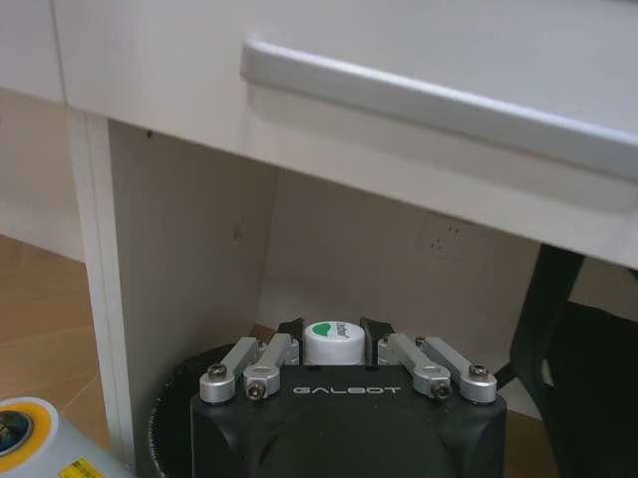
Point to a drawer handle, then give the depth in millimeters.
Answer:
(440, 108), 182 millimeters

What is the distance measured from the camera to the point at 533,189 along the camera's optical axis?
0.192 metres

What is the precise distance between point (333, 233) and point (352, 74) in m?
0.594

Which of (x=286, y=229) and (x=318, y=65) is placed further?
(x=286, y=229)

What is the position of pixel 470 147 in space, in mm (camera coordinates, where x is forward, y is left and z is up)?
(192, -77, 47)

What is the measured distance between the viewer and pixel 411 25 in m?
0.181

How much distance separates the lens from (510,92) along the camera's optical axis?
7.15 inches

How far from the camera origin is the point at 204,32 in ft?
0.661

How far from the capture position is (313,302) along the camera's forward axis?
851 mm

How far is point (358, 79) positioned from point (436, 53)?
0.126 feet

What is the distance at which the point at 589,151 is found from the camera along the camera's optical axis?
0.173 m

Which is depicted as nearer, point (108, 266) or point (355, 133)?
point (355, 133)

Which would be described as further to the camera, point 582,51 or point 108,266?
point 108,266

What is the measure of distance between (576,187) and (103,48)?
262 mm

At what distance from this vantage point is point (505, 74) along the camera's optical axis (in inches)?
7.05

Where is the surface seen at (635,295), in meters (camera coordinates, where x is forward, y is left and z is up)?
(0.682, -0.567, -0.094)

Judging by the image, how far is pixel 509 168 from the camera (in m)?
0.191

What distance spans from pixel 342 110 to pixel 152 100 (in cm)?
11.1
